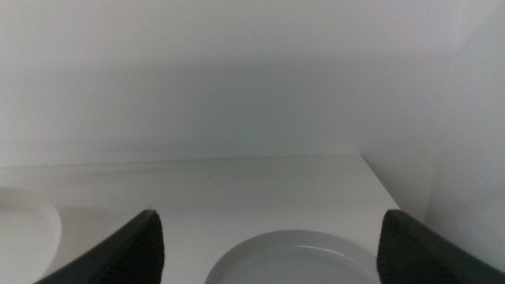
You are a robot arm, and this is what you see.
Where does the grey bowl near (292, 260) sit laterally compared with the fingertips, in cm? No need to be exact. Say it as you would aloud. Right: four centimetres
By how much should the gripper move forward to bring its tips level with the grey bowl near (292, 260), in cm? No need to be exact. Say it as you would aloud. Twenty-two centimetres
